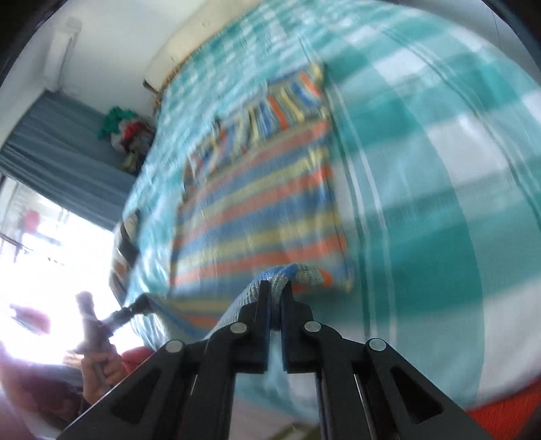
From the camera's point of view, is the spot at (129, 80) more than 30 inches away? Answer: Yes.
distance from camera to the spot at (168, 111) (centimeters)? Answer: ~131.0 centimeters.
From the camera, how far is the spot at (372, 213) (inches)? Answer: ~7.1 inches.
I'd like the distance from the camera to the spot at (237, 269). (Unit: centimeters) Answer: ~26.9 centimeters.
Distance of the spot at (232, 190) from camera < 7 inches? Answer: No.
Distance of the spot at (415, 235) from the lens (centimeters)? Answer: ~14.8 centimeters.
